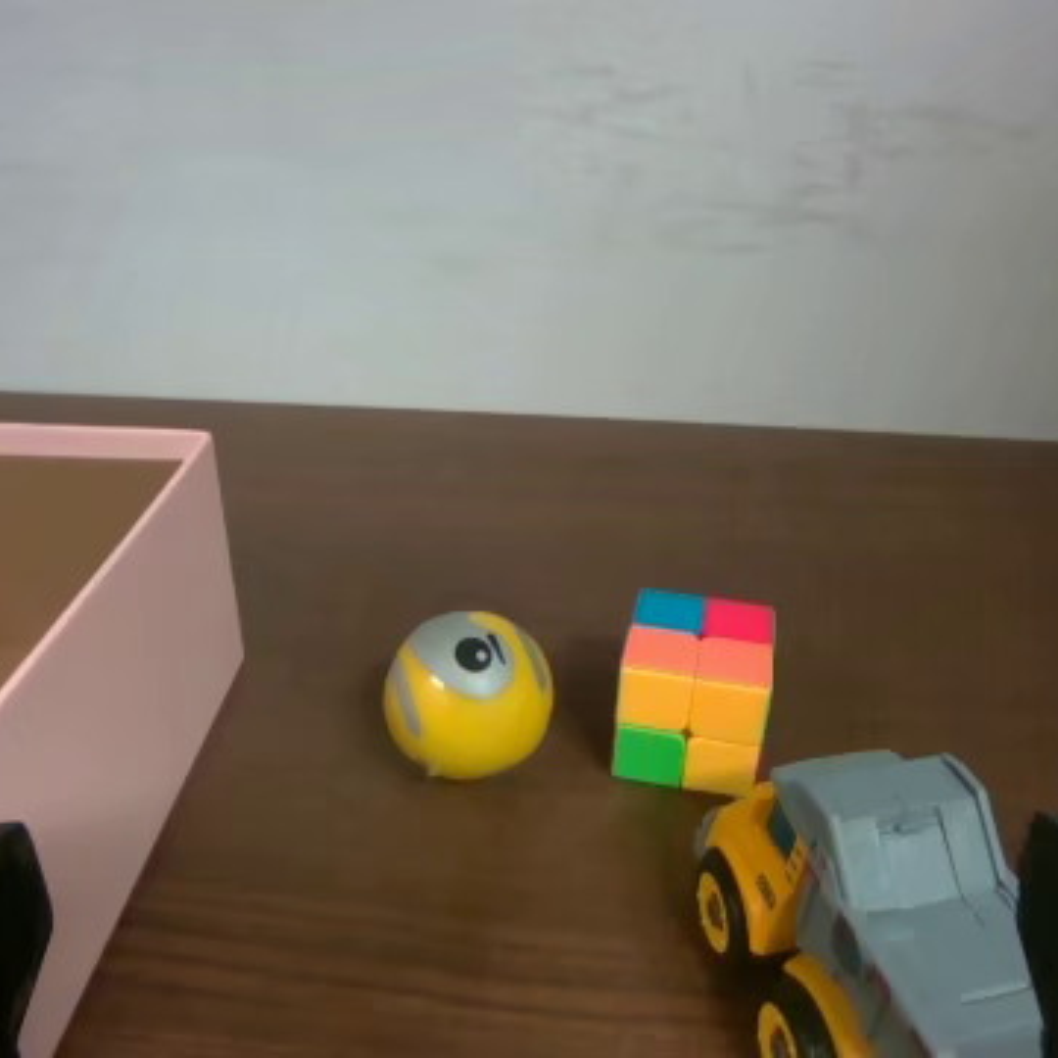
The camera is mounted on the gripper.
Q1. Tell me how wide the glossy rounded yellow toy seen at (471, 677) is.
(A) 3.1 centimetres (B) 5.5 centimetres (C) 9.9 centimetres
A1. B

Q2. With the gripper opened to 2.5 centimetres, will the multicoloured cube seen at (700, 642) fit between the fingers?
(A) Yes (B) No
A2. B

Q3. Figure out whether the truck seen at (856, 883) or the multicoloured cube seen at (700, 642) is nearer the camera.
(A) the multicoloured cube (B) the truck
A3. B

